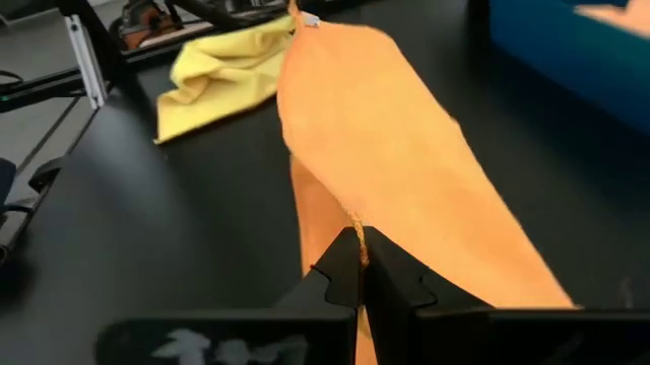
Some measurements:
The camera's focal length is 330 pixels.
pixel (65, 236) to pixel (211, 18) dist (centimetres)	42
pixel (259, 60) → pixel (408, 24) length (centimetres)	22
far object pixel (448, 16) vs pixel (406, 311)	pixel (448, 16)
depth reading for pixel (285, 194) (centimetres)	27
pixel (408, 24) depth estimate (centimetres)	47
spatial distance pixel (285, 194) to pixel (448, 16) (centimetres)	37
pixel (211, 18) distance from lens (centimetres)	55
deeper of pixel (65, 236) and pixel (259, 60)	pixel (259, 60)
